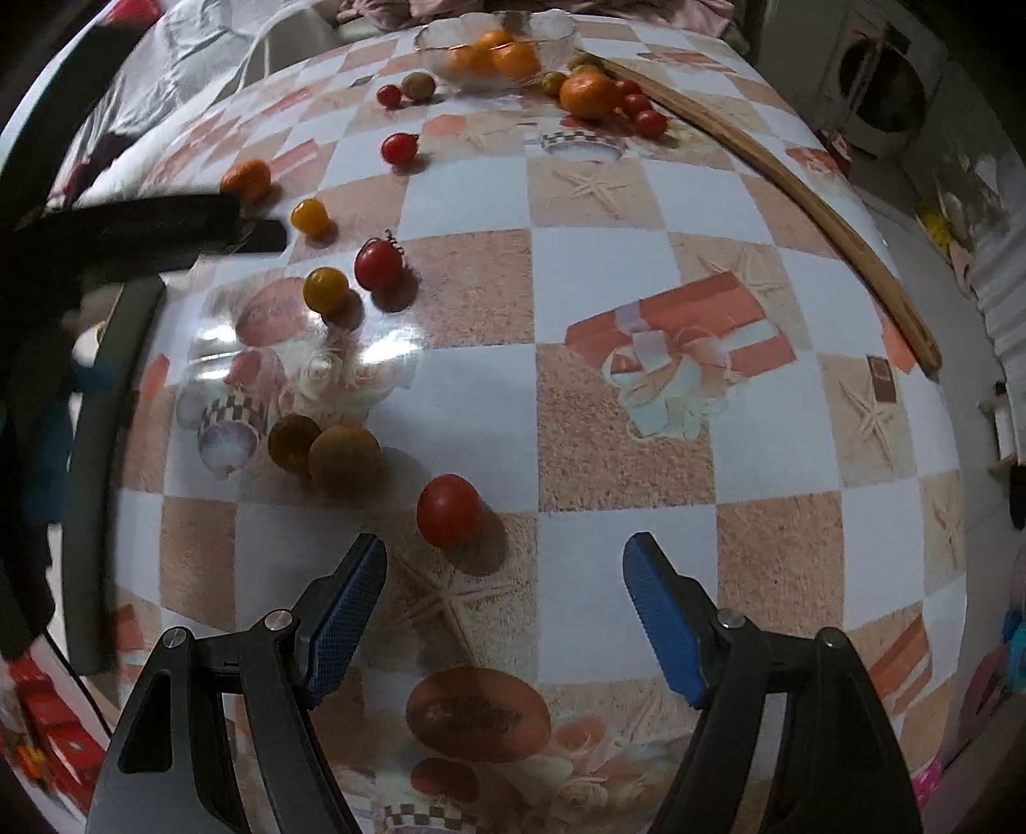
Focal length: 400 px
With the gripper opened to 0.41 inches, will the red tomato @ 448,509 fit between the fingers? Answer yes or no.
Answer:
no
Could you check which is nearer to the camera, the red tomato @ 448,509 or the wooden stick @ 801,199?
Answer:
the red tomato
Please give distance of the wooden stick @ 801,199 from the red tomato @ 448,509. Round it.
Answer:
approximately 10 inches
